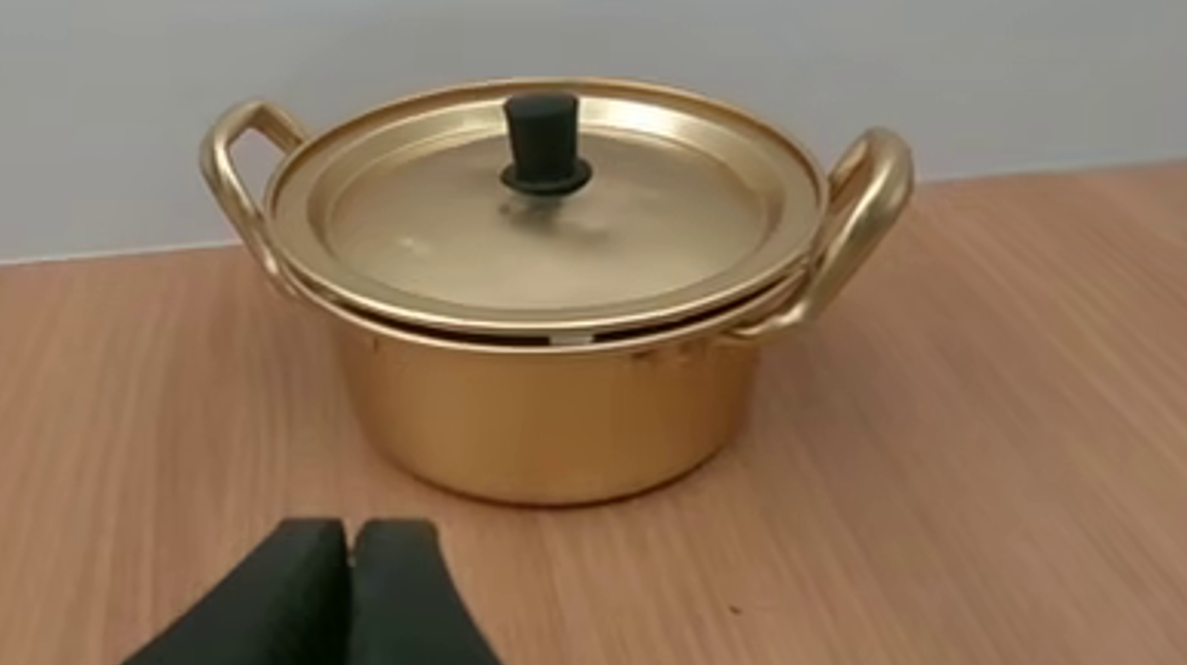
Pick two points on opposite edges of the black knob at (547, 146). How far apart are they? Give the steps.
True span: about 2.9 cm
Edges: (547, 93), (547, 194)
Span in pixels = 194 - 93 = 101 px
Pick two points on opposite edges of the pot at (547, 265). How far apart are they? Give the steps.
True span: about 12.3 cm
Edges: (558, 81), (558, 504)
Span in pixels = 504 - 81 = 423 px
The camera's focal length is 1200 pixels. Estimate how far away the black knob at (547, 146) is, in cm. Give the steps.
Distance from the camera = focal length * true span / span in pixels = 1200 * 2.9 / 101 = 34.5 cm
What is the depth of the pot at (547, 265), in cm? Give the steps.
Distance from the camera = focal length * true span / span in pixels = 1200 * 12.3 / 423 = 34.9 cm
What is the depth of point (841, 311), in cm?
42.8
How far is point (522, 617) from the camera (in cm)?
30.5
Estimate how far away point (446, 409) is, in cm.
32.4
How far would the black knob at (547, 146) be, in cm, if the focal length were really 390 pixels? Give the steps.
Distance from the camera = focal length * true span / span in pixels = 390 * 2.9 / 101 = 11.2 cm
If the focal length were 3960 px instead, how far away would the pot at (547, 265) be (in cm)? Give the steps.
Distance from the camera = focal length * true span / span in pixels = 3960 * 12.3 / 423 = 115.1 cm
